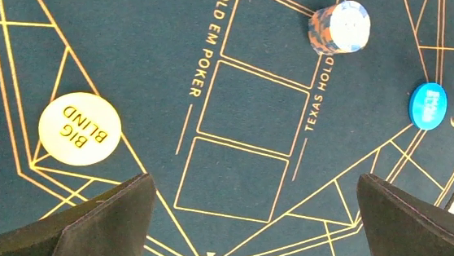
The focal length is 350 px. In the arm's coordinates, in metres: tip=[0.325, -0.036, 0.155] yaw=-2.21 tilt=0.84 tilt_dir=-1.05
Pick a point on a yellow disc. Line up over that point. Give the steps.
Yellow disc: pixel (80, 127)
Where the gripper would land: (188, 136)
Gap right in the picture ≈ -0.076 m
Gap up in the picture ≈ 0.011 m
Picture right, in the arm's axes = (cos(yaw), sin(yaw)) = (cos(-2.21), sin(-2.21)) = (-0.597, -0.803)
Picture up, in the arm's axes = (-sin(yaw), cos(yaw)) = (0.803, -0.597)
Move = gap right · picture right + gap up · picture up = -0.076 · (-0.597, -0.803) + 0.011 · (0.803, -0.597) = (0.054, 0.054) m
New position = tip + move = (0.325, -0.036) + (0.054, 0.054) = (0.379, 0.018) m
Distance to move = √(0.054² + 0.054²) = 0.076 m
Lined up already (within 0.02 m)? 0.076 ≥ 0.02, so no
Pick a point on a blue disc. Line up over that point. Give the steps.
Blue disc: pixel (427, 101)
Where the gripper would land: (188, 136)
Gap right in the picture ≈ 0.250 m
Gap up in the picture ≈ 0.026 m
Picture right, in the arm's axes = (cos(yaw), sin(yaw)) = (cos(-2.21), sin(-2.21)) = (-0.597, -0.803)
Picture up, in the arm's axes = (-sin(yaw), cos(yaw)) = (0.803, -0.597)
Move = gap right · picture right + gap up · picture up = 0.250 · (-0.597, -0.803) + 0.026 · (0.803, -0.597) = (-0.128, -0.216) m
New position = tip + move = (0.325, -0.036) + (-0.128, -0.216) = (0.197, -0.252) m
Distance to move = √((-0.128)² + (-0.216)²) = 0.251 m
Lined up already (within 0.02 m)? 0.251 ≥ 0.02, so no
